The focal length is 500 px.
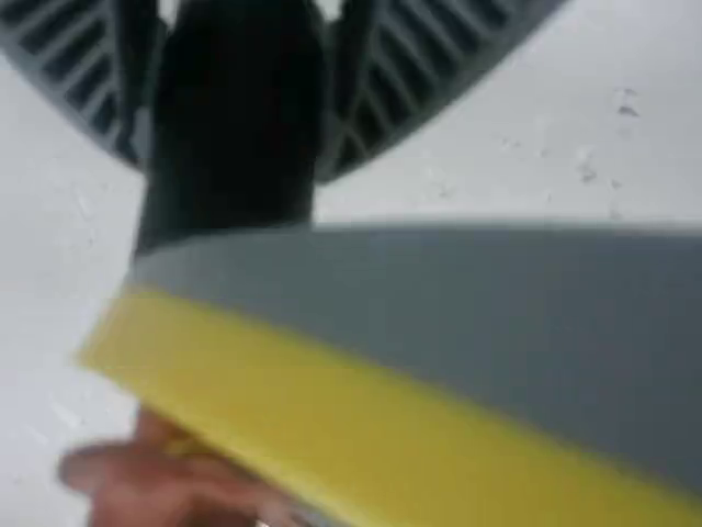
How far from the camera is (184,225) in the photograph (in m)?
0.074

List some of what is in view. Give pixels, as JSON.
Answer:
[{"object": "sleeve", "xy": [225, 165]}]

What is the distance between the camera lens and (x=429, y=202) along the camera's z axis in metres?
0.331

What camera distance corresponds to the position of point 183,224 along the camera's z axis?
2.90 inches

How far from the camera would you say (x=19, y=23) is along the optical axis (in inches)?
2.66

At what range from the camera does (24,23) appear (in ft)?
0.222

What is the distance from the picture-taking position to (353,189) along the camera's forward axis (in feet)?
1.083

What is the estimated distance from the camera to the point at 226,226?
7.2 centimetres
